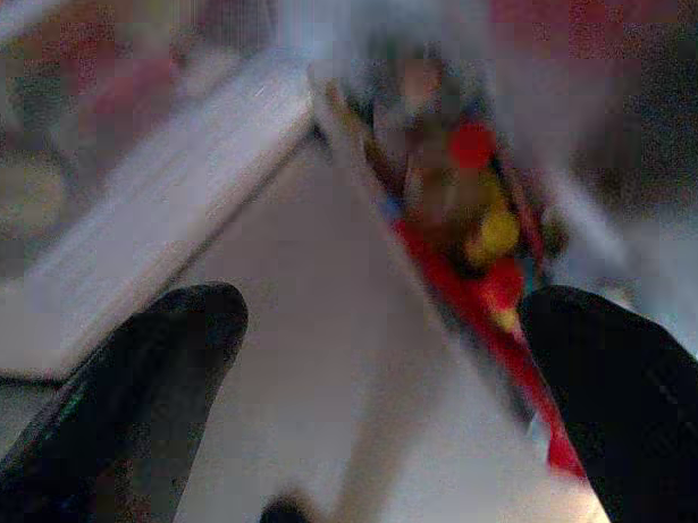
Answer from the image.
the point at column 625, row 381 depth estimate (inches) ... 3
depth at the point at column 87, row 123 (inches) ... 21
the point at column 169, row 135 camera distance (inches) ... 25
